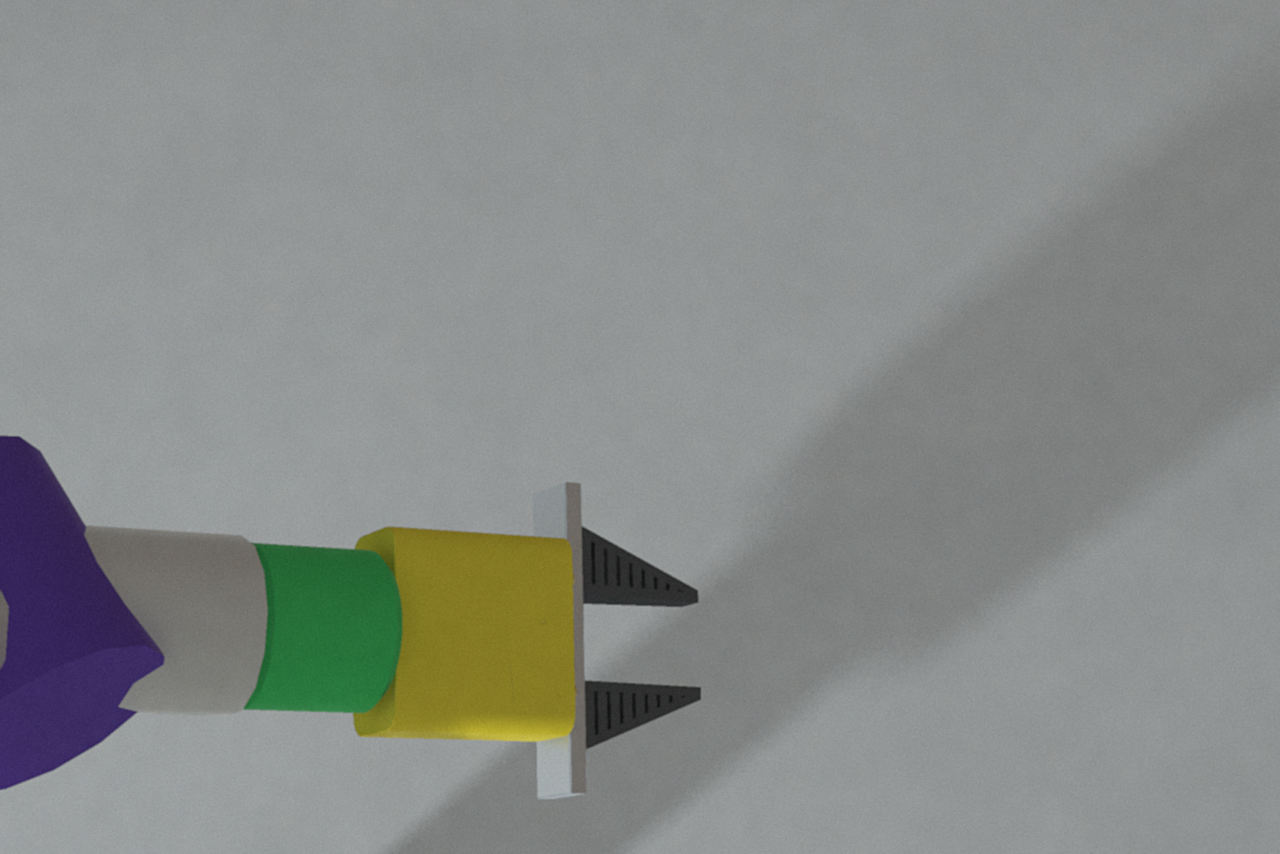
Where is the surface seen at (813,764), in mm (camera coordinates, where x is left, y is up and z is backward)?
(-71, -138, -1061)

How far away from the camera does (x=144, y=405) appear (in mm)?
1122

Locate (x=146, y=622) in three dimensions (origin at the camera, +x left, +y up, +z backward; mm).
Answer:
(134, -53, -708)

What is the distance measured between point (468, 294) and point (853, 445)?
182 millimetres

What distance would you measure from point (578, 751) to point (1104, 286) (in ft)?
1.521

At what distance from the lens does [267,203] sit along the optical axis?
45.80 inches

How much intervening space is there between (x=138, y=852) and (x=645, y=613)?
0.228 m

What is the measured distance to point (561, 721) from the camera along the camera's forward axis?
77.5 cm

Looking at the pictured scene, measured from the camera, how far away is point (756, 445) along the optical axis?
1.119 metres

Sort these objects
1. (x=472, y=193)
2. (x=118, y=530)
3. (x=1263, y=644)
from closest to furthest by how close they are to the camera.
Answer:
(x=118, y=530), (x=1263, y=644), (x=472, y=193)

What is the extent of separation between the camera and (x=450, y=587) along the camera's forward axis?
76.5cm

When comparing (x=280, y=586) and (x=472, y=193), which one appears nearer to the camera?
(x=280, y=586)

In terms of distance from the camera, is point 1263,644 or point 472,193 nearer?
point 1263,644

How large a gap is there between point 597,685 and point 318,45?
50.0 centimetres

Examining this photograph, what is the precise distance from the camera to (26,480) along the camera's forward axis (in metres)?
0.707

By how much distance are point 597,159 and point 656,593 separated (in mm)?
406

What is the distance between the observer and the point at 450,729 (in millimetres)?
760

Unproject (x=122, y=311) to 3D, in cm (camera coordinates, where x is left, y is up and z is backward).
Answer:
(22.7, 5.1, -114.0)

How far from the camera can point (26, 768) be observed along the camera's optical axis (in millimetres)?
717

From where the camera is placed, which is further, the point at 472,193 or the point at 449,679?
the point at 472,193

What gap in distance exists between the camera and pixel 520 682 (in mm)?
770

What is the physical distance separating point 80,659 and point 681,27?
1.985 ft

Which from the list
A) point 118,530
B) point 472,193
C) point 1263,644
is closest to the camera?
point 118,530
